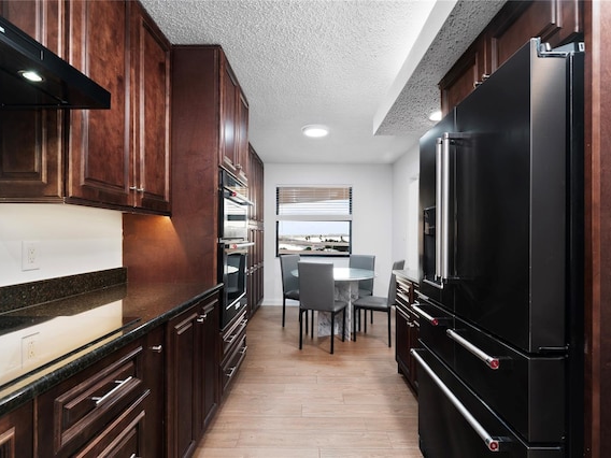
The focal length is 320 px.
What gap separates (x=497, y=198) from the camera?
3.69ft

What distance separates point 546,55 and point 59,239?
7.05 feet

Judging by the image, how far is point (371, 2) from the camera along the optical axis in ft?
5.62

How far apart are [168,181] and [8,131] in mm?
887

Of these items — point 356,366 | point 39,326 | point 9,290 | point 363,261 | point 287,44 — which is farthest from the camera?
point 363,261

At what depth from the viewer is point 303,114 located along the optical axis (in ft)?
10.9

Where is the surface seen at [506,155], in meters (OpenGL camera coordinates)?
(0.68, 0.25, -1.08)

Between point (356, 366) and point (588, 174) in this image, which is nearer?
point (588, 174)

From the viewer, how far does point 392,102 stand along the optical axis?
8.38ft

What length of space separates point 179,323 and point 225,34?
1738mm

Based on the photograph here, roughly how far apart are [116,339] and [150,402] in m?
0.44

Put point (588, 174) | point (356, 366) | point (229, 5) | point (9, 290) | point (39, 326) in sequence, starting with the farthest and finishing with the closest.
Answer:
point (356, 366) → point (229, 5) → point (9, 290) → point (39, 326) → point (588, 174)

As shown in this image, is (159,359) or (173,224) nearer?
(159,359)

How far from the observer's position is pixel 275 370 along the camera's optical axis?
2.95m

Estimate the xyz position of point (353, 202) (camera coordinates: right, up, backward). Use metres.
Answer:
(0.85, 0.47, -5.73)

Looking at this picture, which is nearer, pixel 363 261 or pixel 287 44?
pixel 287 44

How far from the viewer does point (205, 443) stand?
6.41 ft

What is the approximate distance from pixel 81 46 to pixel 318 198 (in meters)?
4.59

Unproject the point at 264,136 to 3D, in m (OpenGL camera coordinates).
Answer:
(-0.52, 1.18, -4.10)

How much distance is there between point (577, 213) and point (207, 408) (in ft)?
6.65

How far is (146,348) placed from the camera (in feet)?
4.15

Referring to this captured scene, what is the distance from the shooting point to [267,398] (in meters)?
2.48

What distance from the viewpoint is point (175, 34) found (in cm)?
204
